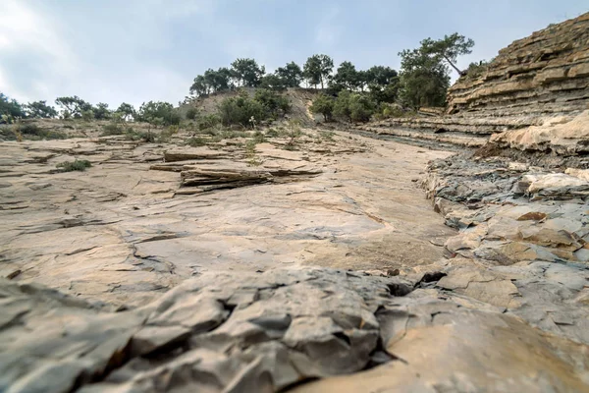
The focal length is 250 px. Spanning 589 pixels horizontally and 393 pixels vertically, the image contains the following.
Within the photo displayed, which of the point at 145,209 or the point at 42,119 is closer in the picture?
the point at 145,209

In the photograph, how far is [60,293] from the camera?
5.55 feet

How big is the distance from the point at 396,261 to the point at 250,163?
6958mm

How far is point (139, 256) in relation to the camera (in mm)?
3232

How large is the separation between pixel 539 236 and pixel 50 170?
1202cm

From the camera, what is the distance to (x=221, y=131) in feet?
67.8

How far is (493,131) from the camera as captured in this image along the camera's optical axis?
15352 millimetres

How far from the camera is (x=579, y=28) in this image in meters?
15.5

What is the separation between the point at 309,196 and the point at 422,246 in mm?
3018

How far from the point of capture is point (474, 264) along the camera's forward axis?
3078 millimetres

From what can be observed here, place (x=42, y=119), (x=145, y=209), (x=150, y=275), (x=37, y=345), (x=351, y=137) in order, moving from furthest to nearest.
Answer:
(x=42, y=119) > (x=351, y=137) > (x=145, y=209) > (x=150, y=275) > (x=37, y=345)

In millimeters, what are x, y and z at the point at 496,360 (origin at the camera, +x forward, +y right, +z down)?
(1325, 1055, 855)

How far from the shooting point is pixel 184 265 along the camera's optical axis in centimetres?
312

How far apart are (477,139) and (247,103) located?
25847mm

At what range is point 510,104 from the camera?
54.3 feet

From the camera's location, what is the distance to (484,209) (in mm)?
4863

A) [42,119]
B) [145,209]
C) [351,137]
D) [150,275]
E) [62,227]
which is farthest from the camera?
[42,119]

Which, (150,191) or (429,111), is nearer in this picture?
(150,191)

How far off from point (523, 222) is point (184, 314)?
4.78 metres

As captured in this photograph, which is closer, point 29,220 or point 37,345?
point 37,345

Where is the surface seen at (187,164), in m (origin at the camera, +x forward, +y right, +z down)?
(9.02, -3.83, -1.14)

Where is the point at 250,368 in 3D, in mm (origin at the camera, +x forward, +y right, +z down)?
(1146, -198, 779)

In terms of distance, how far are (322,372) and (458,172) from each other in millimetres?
7918
